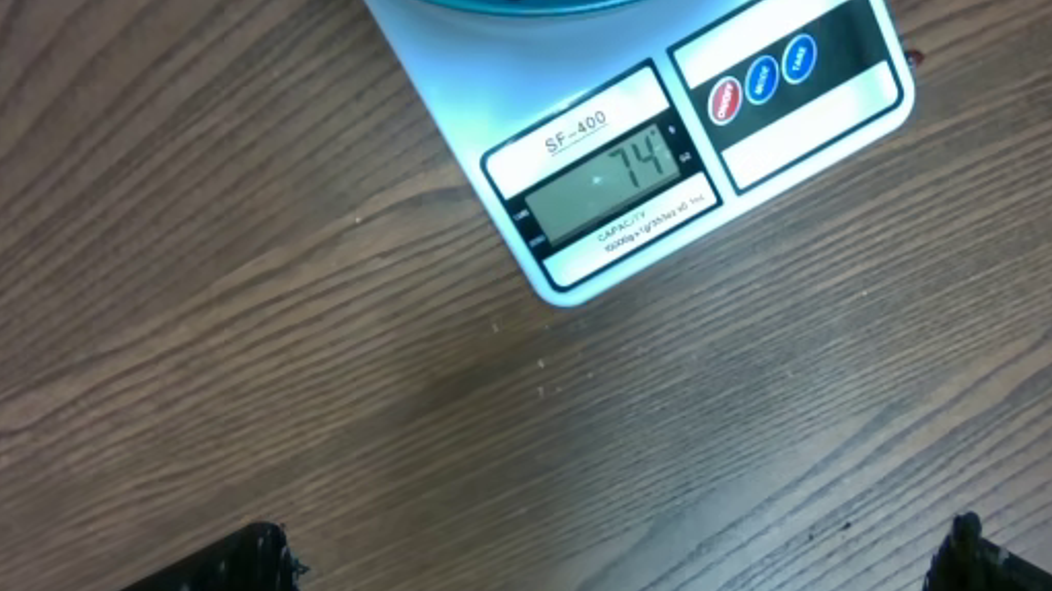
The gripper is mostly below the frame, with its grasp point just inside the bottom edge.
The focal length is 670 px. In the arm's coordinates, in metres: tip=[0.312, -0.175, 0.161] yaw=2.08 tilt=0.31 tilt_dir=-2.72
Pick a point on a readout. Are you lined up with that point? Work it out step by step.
Readout: pixel (610, 178)
Going straight down, the gripper lands at: (609, 350)
Offset right in the image ≈ -0.001 m
Offset up in the image ≈ 0.064 m
Image right, in the arm's axes = (cos(yaw), sin(yaw)) = (cos(2.08), sin(2.08)) = (-0.487, 0.873)
Image up, in the arm's axes = (-sin(yaw), cos(yaw)) = (-0.873, -0.487)
Move = offset right * image right + offset up * image up = -0.001 * (-0.487, 0.873) + 0.064 * (-0.873, -0.487) = (-0.055, -0.032) m
Target = tip + move = (0.312, -0.175) + (-0.055, -0.032) = (0.257, -0.207) m
Distance to move = sqrt((-0.055)^2 + (-0.032)^2) = 0.064 m
Lined up (within 0.02 m)? 0.064 >= 0.02, so no
